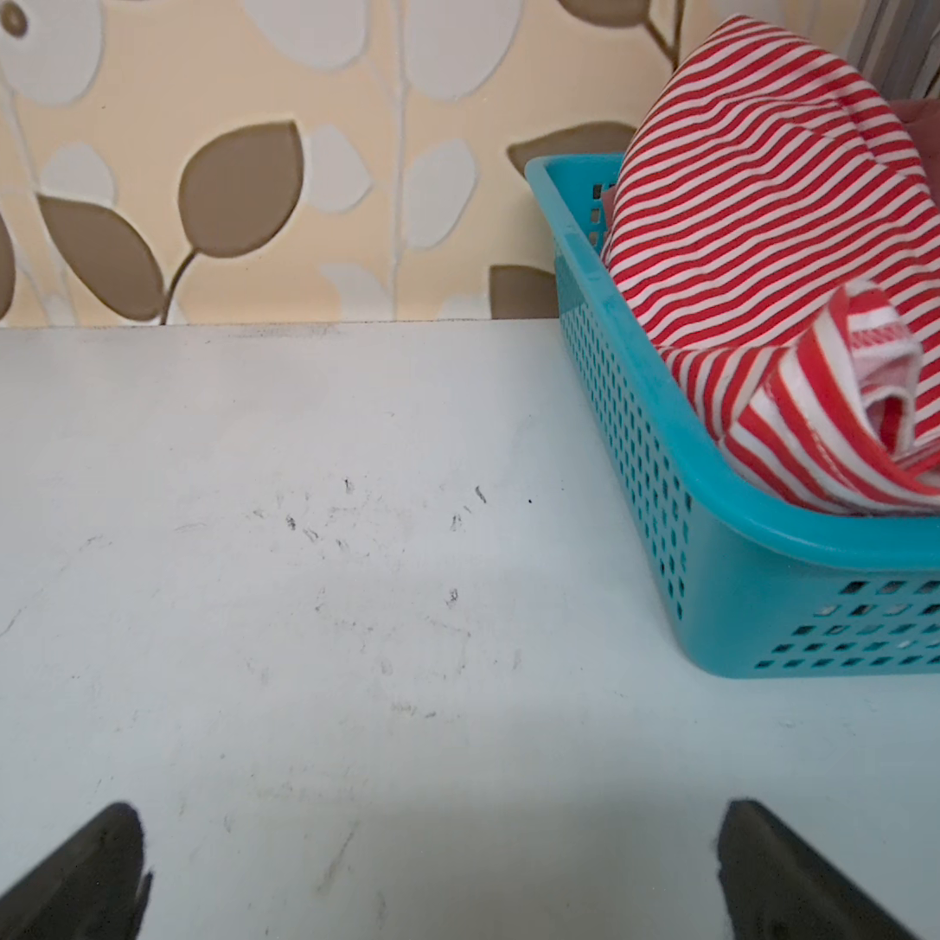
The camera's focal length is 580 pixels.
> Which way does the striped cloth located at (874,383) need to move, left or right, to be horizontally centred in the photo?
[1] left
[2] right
[1] left
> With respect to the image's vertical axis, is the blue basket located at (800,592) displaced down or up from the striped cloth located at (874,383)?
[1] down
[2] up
[1] down
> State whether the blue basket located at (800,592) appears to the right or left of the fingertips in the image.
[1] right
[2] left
[1] right
